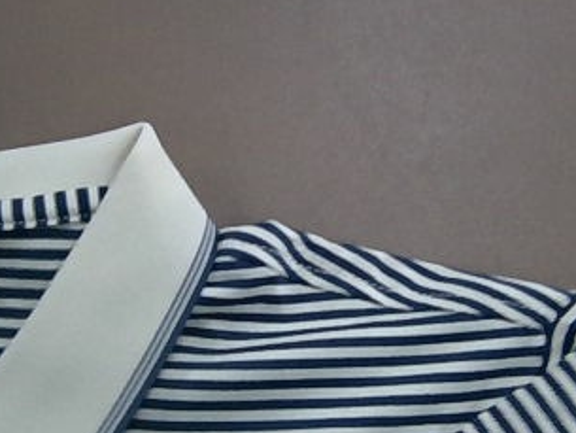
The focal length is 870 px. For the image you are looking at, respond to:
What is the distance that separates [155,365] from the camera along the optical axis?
0.834ft

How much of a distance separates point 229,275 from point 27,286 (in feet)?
0.209

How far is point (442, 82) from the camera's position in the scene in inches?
12.21

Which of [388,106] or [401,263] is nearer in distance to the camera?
[401,263]

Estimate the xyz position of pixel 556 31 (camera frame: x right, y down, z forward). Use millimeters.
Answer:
(96, -67, 322)

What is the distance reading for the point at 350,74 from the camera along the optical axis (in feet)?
1.014

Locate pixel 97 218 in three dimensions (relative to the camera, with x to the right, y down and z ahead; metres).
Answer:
(-0.058, 0.001, 0.263)

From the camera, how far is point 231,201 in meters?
0.289

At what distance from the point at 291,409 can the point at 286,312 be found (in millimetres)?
30

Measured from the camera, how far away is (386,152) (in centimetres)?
29.9

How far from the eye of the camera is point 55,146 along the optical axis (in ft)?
0.918

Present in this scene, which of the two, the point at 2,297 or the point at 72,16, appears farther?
the point at 72,16

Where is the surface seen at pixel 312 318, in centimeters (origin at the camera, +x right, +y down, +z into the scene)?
(0.8, 3.2, 27.4)

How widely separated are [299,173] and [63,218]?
0.079 m

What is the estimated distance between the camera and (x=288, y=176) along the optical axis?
0.293 metres

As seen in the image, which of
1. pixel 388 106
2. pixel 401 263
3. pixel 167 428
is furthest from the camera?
pixel 388 106

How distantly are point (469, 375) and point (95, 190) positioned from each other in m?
0.128

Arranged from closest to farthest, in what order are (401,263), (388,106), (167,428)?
(167,428) < (401,263) < (388,106)

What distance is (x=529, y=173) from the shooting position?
29.9 centimetres

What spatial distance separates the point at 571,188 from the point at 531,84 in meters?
0.041

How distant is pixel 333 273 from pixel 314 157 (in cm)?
4.3

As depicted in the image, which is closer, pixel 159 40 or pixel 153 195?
pixel 153 195

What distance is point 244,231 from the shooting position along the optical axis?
27.3 centimetres
